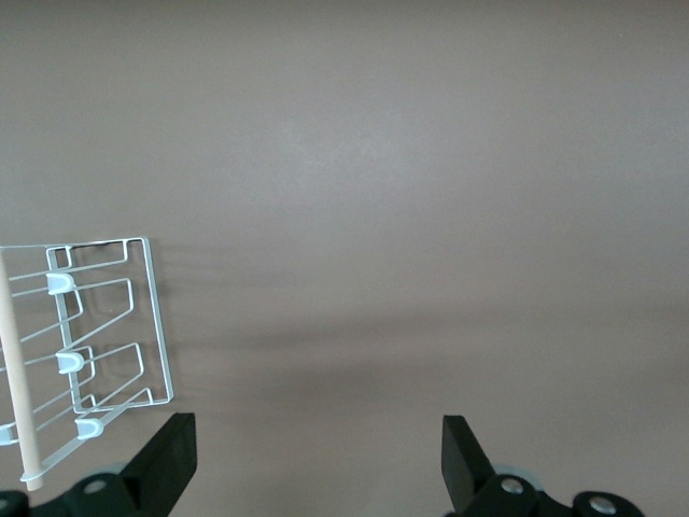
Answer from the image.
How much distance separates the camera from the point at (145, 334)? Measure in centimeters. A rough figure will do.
56 cm

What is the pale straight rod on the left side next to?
The pale rod is next to the bent white wires.

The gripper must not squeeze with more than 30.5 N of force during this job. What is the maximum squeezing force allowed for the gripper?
30.5 N

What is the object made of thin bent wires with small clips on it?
It is a wire rack.

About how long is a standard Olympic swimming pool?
A standard Olympic swimming pool is 50 metres long.

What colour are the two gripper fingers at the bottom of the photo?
The gripper fingers are black.

